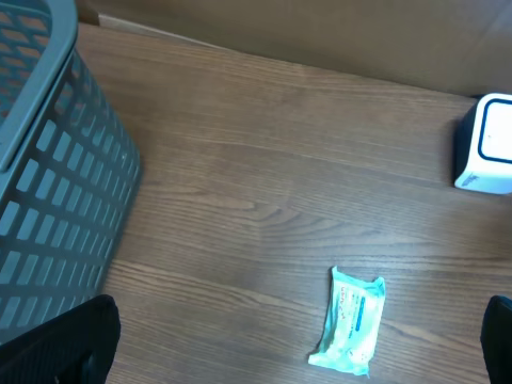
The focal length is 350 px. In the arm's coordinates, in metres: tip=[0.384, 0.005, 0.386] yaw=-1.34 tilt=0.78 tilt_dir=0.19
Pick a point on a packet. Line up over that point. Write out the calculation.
Packet: at (344, 353)
Spot straight below the gripper: (281, 310)
Gap right in the picture: about 0.077 m
Gap up in the picture: about -0.051 m
Picture right, in the arm's axes = (cos(yaw), sin(yaw)) = (cos(-1.34), sin(-1.34)) = (0.229, -0.973)
Picture up, in the arm's axes = (-sin(yaw), cos(yaw)) = (0.973, 0.229)
Move = gap right * picture right + gap up * picture up = 0.077 * (0.229, -0.973) + (-0.051) * (0.973, 0.229) = (-0.032, -0.087) m
Goal = tip + move = (0.384, 0.005) + (-0.032, -0.087) = (0.352, -0.082) m
Distance to move = sqrt((-0.032)^2 + (-0.087)^2) = 0.093 m
Already lined up (within 0.02 m)? 0.093 >= 0.02, so no
